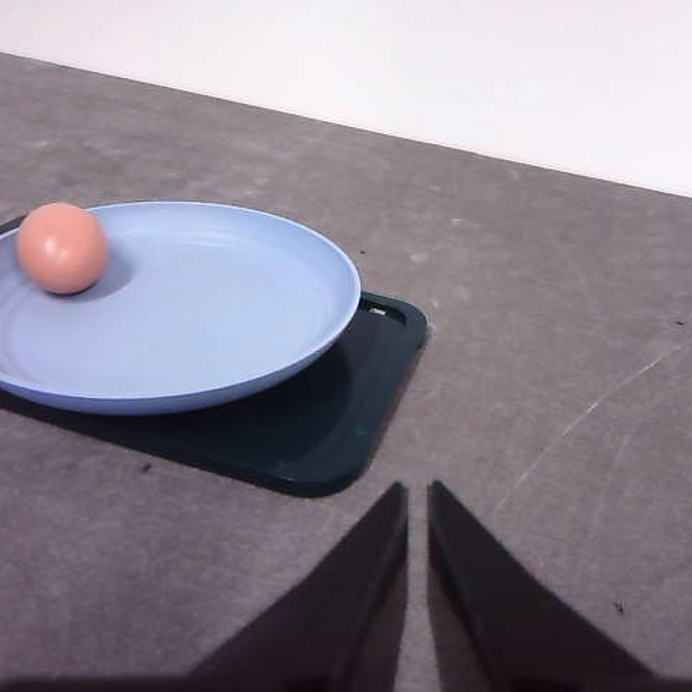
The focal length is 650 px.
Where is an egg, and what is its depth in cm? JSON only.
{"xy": [61, 245], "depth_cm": 33.5}
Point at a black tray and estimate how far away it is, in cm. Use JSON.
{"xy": [302, 438], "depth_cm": 29.2}
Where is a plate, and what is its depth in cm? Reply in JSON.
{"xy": [215, 302], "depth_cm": 37.0}
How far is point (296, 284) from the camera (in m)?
0.39
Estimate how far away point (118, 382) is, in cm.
30.2
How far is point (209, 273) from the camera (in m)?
0.39
